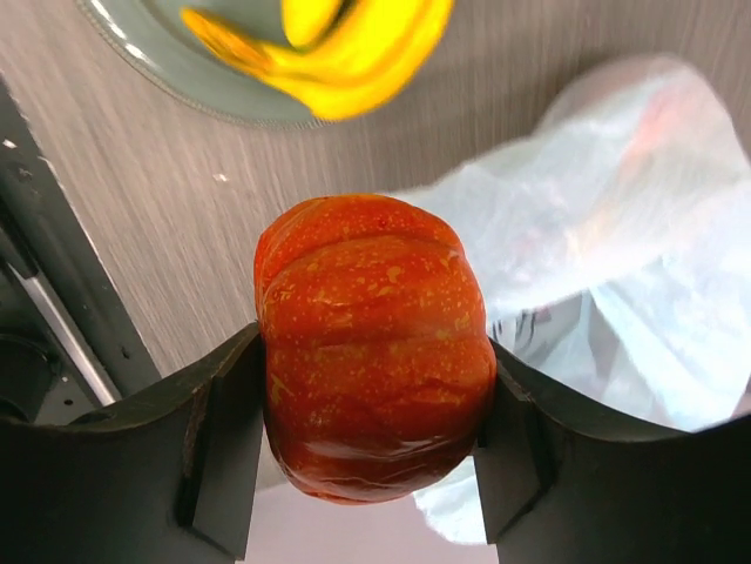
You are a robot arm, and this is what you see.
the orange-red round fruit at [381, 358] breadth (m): 0.05
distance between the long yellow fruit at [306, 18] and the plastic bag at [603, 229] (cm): 19
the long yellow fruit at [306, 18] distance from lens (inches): 9
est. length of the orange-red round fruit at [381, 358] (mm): 73
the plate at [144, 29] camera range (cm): 24
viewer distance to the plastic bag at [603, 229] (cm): 25
